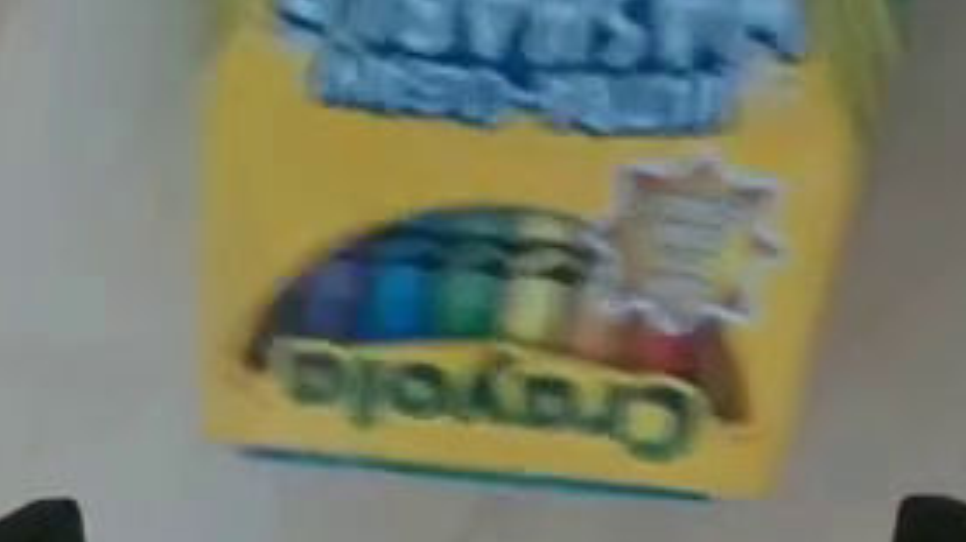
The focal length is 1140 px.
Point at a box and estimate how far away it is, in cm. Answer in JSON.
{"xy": [544, 103], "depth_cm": 11.8}
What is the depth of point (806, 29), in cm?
11.3
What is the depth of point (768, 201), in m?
0.122
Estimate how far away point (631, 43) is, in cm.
11.5
